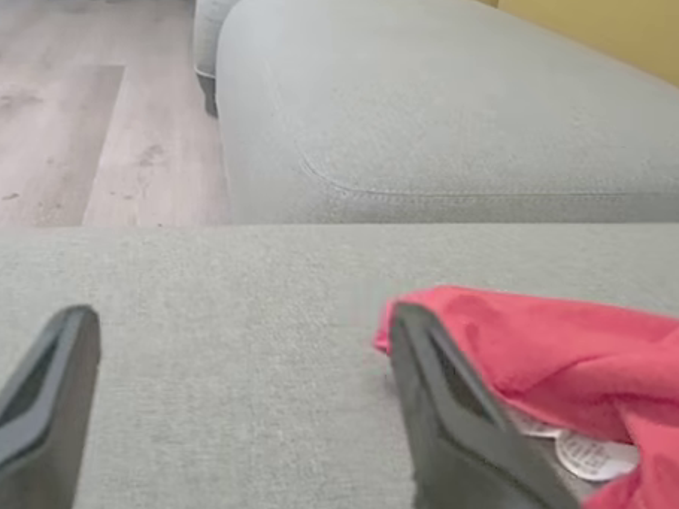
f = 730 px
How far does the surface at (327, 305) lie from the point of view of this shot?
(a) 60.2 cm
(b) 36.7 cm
(b) 36.7 cm

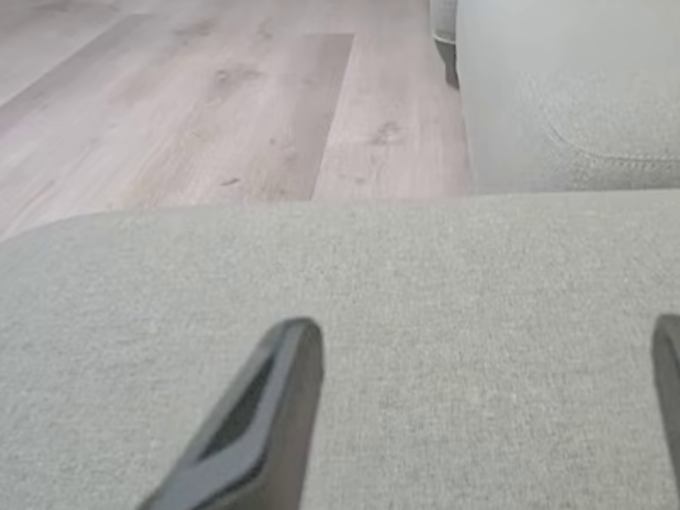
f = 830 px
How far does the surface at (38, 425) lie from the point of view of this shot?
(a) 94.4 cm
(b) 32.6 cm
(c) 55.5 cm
(b) 32.6 cm

